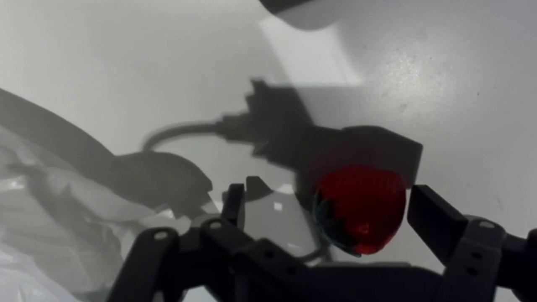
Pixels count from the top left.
What's the z-distance of the strawberry toy at (x=369, y=201) from the camera, in centimetres? Answer in JSON. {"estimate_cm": 14.4}
Please work out how wide the strawberry toy at (x=369, y=201) is. Use centimetres. Answer in JSON. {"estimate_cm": 4.3}
